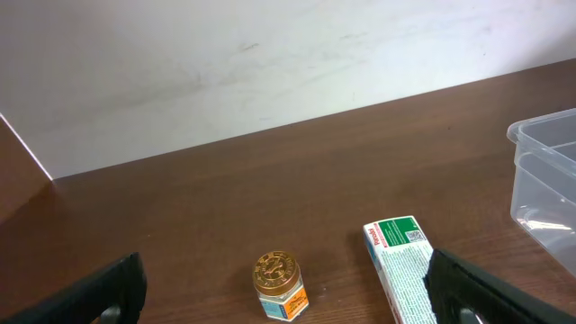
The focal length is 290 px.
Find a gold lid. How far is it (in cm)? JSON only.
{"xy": [276, 269], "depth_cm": 24.1}
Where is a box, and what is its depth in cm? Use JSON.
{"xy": [397, 242], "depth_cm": 26.7}
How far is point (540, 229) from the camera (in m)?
0.26
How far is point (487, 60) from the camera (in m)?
0.59
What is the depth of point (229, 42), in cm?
55.2
